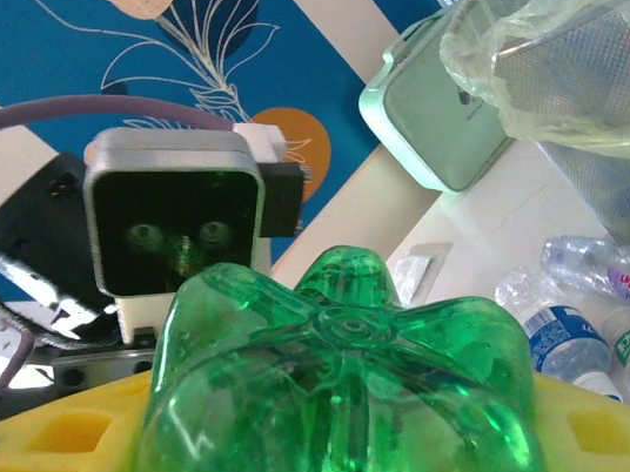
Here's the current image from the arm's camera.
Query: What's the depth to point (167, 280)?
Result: 137 mm
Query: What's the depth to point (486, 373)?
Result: 65 mm
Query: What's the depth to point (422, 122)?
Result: 688 mm
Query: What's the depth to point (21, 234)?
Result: 186 mm
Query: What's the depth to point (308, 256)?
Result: 802 mm
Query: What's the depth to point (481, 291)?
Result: 576 mm
